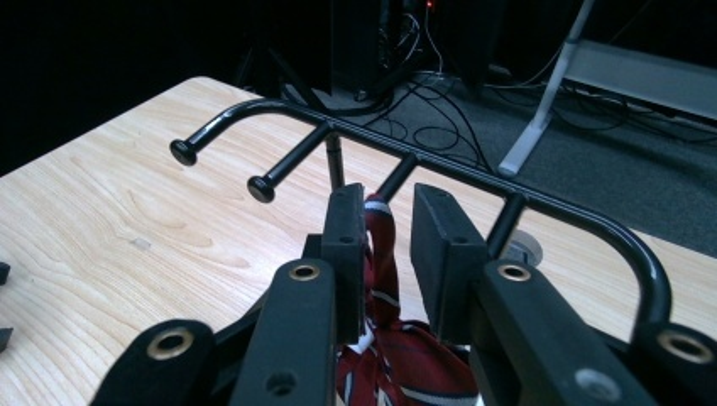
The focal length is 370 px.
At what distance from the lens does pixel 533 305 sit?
0.201 ft

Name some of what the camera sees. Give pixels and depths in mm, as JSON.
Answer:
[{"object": "rail", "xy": [472, 181], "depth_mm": 147}]

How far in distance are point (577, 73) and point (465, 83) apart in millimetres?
435

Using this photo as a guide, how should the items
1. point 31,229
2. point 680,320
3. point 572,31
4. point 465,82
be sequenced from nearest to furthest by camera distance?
point 680,320 → point 31,229 → point 572,31 → point 465,82

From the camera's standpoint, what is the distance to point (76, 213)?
397 mm

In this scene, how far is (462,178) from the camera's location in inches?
5.85

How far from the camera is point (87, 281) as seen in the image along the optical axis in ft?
1.11

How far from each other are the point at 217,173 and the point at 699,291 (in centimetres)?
49.3

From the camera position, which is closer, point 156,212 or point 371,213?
point 371,213

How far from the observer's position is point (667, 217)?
1207 mm

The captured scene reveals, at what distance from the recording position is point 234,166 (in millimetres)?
447

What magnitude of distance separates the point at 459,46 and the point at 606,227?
166.3 centimetres

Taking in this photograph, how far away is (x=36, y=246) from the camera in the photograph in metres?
0.37

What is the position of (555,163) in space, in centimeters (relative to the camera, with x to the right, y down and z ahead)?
(75.4, -15.0, 139.7)

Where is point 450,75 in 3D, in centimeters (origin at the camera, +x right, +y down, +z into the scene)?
(46.2, -63.4, 182.6)

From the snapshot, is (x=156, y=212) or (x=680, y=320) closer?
(x=680, y=320)

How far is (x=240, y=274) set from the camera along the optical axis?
33.9cm

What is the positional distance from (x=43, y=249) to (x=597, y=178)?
154.4cm
